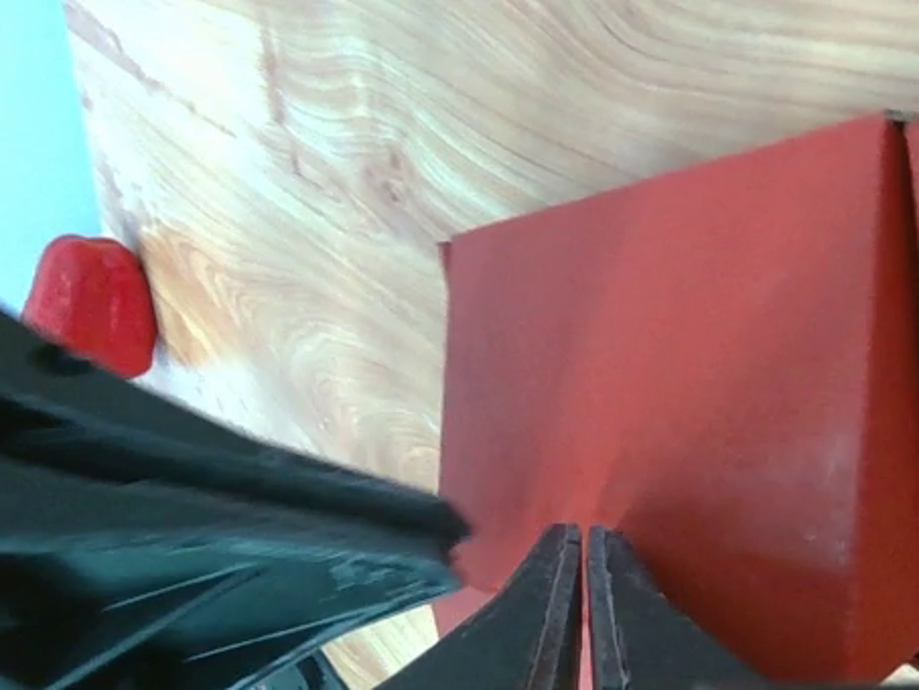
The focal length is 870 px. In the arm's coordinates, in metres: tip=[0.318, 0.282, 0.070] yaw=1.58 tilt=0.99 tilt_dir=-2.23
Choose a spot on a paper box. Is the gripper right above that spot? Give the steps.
Paper box: at (717, 427)
Going straight down, the gripper lands at: (768, 469)
Error right in the image ≈ 0.022 m, ignoring height (the point only appears left of the landing spot because of the viewpoint)
Error up in the image ≈ 0.024 m
Image right, in the arm's axes = (cos(yaw), sin(yaw)) = (cos(1.58), sin(1.58)) = (-0.009, 1.000)
Image up, in the arm's axes = (-sin(yaw), cos(yaw)) = (-1.000, -0.009)
Move = error right × image right + error up × image up = 0.022 × (-0.009, 1.000) + 0.024 × (-1.000, -0.009) = (-0.024, 0.022) m
Goal = tip + move = (0.318, 0.282) + (-0.024, 0.022) = (0.294, 0.304) m
Distance to move = √((-0.024)² + 0.022²) = 0.033 m
Lined up (within 0.02 m)? 0.033 ≥ 0.02, so no
